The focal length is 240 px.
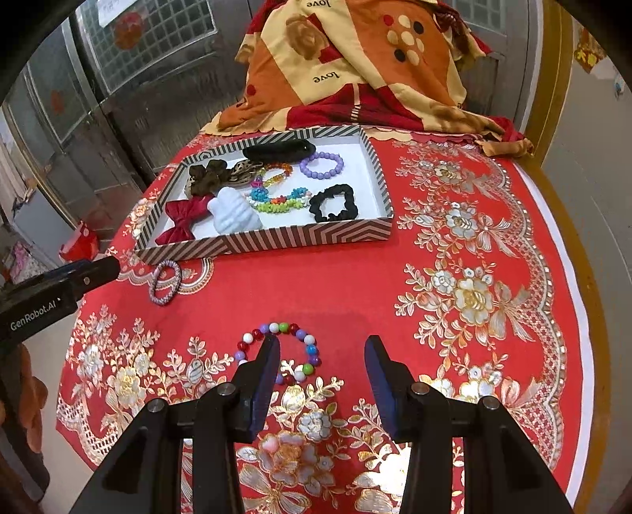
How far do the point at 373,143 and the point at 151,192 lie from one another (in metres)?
0.431

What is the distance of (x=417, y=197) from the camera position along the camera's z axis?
293mm

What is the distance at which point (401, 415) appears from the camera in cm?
6.7

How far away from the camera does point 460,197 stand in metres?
0.287

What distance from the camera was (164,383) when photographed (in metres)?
0.203

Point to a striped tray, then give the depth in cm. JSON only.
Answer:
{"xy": [308, 237], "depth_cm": 25.1}

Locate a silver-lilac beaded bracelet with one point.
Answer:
(164,283)

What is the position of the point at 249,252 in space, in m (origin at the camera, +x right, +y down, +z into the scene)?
(-0.080, -0.032, 0.274)

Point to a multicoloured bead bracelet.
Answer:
(304, 344)

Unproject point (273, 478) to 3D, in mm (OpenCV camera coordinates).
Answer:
(-38, 167, 153)

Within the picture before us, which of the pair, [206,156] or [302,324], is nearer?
[302,324]

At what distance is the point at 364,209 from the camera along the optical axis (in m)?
0.285

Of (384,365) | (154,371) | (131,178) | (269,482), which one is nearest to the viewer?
(384,365)

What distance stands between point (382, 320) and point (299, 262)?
10.6 centimetres

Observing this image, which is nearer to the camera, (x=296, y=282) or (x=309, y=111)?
(x=296, y=282)

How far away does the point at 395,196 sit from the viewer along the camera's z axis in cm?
29.7

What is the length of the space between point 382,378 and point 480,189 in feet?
1.151

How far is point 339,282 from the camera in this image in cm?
24.2

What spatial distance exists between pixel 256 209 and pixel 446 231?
24.1 cm

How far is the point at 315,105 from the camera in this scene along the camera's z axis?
1.358ft
